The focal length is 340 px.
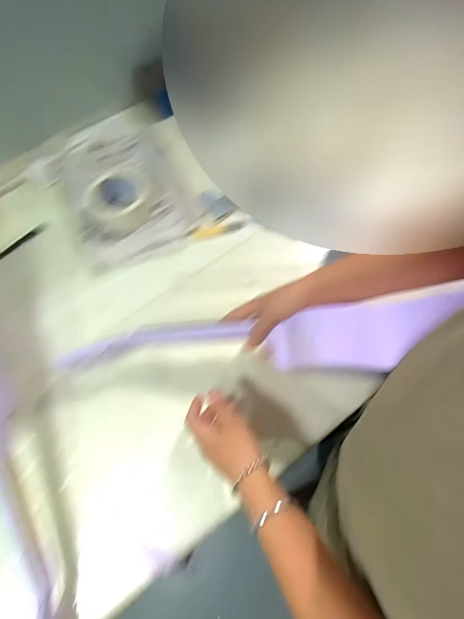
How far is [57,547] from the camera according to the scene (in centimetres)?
42.3

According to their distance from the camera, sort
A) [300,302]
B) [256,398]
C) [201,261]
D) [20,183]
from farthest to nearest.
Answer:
[20,183] > [201,261] > [256,398] > [300,302]

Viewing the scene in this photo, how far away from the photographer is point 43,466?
454 mm

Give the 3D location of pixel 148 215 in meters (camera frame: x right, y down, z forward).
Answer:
(-0.154, -0.174, 0.631)

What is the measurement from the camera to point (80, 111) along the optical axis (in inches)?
35.53

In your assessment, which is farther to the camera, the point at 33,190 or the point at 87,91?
the point at 87,91

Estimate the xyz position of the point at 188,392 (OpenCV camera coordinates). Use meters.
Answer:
(-0.066, 0.126, 0.521)

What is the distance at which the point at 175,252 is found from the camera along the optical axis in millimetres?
617

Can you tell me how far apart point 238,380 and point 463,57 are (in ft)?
2.017

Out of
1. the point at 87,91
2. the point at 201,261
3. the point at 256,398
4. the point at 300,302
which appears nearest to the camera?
the point at 300,302

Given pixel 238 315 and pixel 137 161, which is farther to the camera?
pixel 137 161

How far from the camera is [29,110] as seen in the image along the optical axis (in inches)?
35.25

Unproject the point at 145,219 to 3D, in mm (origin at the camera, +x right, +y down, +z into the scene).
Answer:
(-161, -166, 632)

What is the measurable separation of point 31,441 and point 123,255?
32.6cm

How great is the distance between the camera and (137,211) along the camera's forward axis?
2.023 feet

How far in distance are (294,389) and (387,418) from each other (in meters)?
0.226

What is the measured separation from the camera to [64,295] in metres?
0.593

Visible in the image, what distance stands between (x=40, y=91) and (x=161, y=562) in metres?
1.044

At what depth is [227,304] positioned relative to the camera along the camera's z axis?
1.844 feet

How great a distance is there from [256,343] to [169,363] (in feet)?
0.463

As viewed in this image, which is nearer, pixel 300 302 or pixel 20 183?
pixel 300 302

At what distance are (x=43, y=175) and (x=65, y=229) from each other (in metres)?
0.129

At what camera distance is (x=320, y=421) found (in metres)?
0.473
